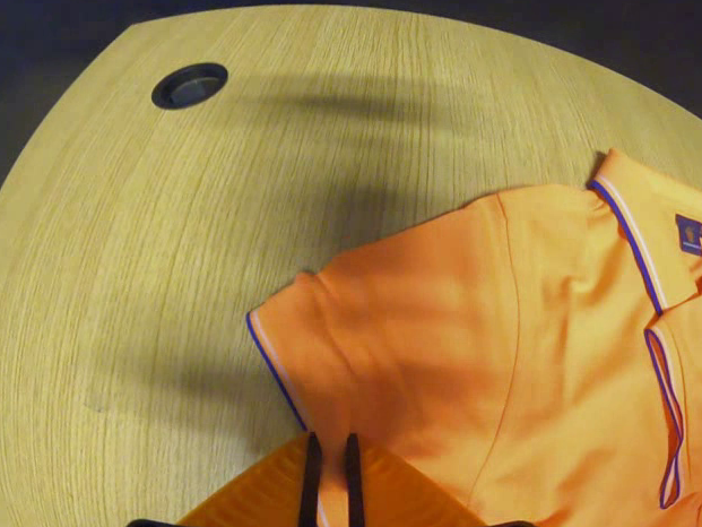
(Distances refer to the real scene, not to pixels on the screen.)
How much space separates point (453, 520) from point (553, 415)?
98mm

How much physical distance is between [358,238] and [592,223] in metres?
0.140

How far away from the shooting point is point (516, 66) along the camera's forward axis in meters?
0.241

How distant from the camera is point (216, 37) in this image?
0.812ft

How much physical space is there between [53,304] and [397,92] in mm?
267

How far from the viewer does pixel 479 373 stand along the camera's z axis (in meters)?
0.149

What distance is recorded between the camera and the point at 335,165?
195mm

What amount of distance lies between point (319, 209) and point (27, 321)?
0.652 ft

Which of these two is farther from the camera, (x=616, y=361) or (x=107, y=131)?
(x=107, y=131)

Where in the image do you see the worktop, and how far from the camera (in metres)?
(118,250), 0.174 metres

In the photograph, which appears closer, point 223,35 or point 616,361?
point 616,361

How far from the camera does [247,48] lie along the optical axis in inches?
9.42

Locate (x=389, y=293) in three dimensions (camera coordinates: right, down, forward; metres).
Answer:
(0.017, 0.015, 0.162)

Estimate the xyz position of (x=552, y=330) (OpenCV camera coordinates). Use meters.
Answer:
(0.100, 0.035, 0.156)

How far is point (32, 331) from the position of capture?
6.02 inches

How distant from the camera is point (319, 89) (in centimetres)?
21.8

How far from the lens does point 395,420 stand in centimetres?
14.1

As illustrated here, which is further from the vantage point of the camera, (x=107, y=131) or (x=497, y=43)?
(x=497, y=43)
